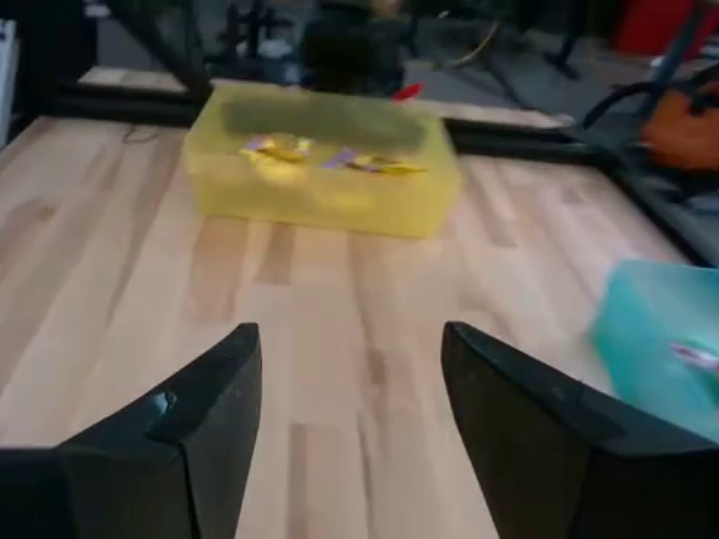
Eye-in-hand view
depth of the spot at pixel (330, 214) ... 0.462 m
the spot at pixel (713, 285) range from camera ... 0.397 m
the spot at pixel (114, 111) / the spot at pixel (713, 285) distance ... 0.638 m
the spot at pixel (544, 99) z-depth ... 3.450 m
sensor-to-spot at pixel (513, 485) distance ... 0.084 m
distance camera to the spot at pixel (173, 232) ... 0.429 m
